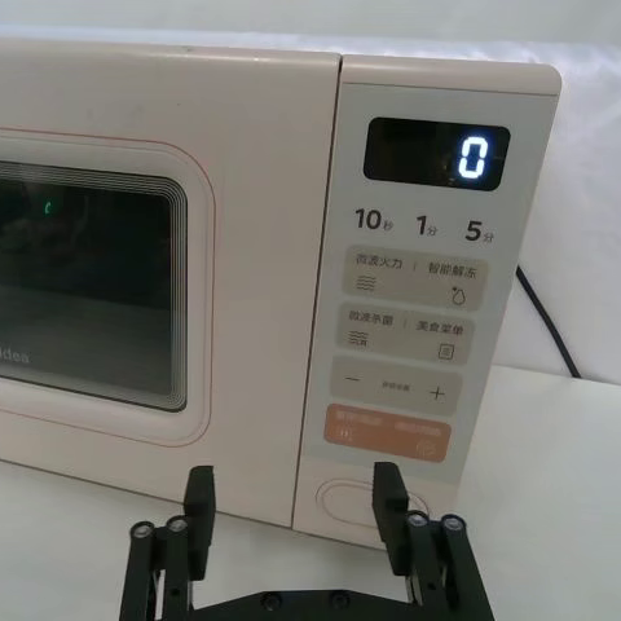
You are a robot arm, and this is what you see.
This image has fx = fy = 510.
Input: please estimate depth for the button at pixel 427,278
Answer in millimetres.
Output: Approximately 216mm
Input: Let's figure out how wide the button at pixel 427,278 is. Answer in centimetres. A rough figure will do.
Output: Approximately 2cm
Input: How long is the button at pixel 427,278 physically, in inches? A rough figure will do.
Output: Approximately 2in
